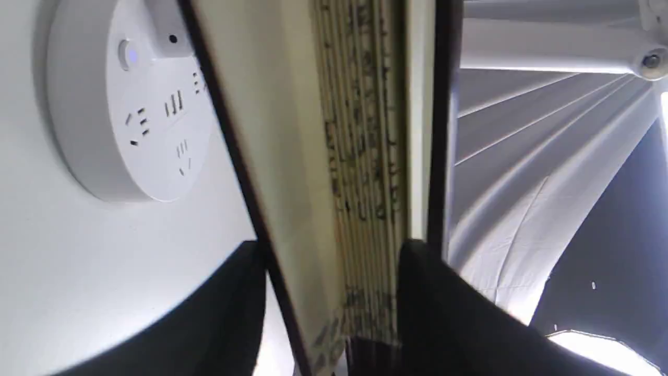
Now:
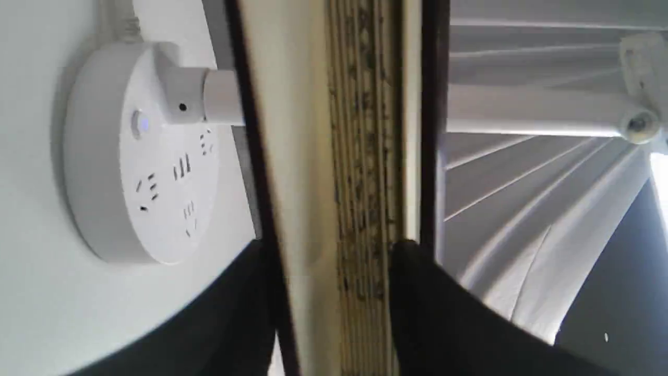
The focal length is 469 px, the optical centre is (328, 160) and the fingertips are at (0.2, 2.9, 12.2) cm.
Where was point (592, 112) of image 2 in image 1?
[606, 48]
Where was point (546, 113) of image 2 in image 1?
[560, 48]
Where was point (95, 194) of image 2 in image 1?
[83, 125]
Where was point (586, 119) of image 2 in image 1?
[599, 56]
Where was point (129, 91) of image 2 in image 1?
[115, 16]
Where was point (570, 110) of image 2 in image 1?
[584, 46]
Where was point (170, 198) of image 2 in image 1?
[162, 135]
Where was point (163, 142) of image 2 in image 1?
[154, 76]
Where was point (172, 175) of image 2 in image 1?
[163, 111]
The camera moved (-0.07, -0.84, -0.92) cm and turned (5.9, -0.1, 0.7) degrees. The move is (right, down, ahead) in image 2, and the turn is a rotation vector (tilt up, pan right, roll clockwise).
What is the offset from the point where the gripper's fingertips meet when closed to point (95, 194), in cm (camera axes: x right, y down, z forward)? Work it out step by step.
In image 1: (83, 125)
Lens distortion: small, but there's too little parallax to triangulate reliably
Depth ≈ 24.7 cm
Right of the camera ≈ -12.1 cm
Down from the camera ≈ 1.8 cm
Offset = (right, down, depth) − fingertips = (-12.1, 1.8, 24.7) − (0.2, 2.9, 12.2) = (-12.3, -1.1, 12.5) cm
Between the fingers? no
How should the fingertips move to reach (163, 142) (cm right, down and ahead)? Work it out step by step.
In image 1: (154, 76)
Lens distortion: small
Corrected for the turn = (154, 76) rotated by (-5.9, 0.1, -0.7) degrees = (156, 127)
Shift in y = 127 − 142 = -15 px
Pixels from centre = 127 − 160 = -33 px
Depth = (focal length × move down − pixels from centre × move ahead) ÷ shift = (469 × (-0.84) − (-33) × (-0.92)) ÷ (-15) = (-393.96 − 30.36) ÷ (-15) = -424.32 ÷ (-15) = 28.3 cm
Right of the camera = (x − centre x) × depth ÷ focal length = (163 − 328) × 28.3 ÷ 469 = -10.0 cm
Down from the camera = (y − centre y) × depth ÷ focal length = (142 − 160) × 28.3 ÷ 469 = -1.1 cm
Offset = (right, down, depth) − fingertips = (-10.0, -1.1, 28.3) − (0.2, 2.9, 12.2) = (-10.2, -4.0, 16.1) cm
Between the fingers? no
